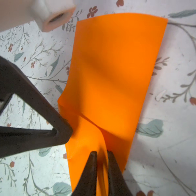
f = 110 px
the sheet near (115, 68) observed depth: 108mm.
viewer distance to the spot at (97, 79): 117mm.
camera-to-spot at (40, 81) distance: 171mm.
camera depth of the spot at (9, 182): 159mm.
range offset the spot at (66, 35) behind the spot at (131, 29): 59mm.
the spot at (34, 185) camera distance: 136mm.
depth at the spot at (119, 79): 106mm.
